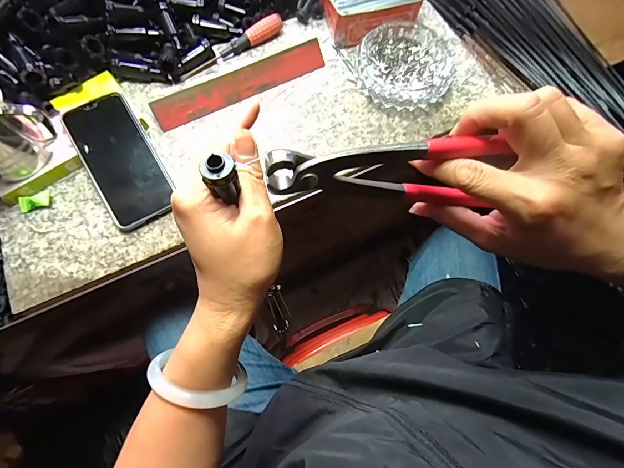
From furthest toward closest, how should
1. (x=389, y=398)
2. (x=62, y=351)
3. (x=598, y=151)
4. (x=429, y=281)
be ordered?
(x=62, y=351) > (x=429, y=281) > (x=389, y=398) > (x=598, y=151)

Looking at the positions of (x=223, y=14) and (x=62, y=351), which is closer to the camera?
(x=223, y=14)

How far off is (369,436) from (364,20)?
480 mm

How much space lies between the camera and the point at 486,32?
47.7cm

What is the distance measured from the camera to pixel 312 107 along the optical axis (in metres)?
0.427

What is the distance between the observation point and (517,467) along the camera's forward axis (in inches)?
7.85

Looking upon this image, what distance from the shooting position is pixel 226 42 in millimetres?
458

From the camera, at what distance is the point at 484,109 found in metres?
0.177

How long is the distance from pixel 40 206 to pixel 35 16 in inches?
9.49

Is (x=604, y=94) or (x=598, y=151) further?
(x=604, y=94)

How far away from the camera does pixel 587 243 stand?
19.1 cm

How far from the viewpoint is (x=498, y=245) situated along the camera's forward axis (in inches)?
8.47

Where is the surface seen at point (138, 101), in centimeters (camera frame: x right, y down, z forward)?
(-23.1, -17.6, 43.2)

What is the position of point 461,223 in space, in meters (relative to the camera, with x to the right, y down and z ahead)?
(0.104, -0.007, 0.225)

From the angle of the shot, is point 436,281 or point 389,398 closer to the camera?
point 389,398

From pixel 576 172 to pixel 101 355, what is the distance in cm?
87.7

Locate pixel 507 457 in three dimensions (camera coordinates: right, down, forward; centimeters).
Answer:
(12.5, 14.3, 20.7)

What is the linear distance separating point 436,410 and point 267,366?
0.293m

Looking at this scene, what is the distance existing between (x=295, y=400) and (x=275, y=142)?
12.43 inches

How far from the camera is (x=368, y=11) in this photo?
417mm

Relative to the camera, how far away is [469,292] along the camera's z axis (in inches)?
20.27

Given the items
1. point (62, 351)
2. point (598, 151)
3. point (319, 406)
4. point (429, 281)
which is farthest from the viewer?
point (62, 351)

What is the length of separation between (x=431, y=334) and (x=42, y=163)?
0.572 metres
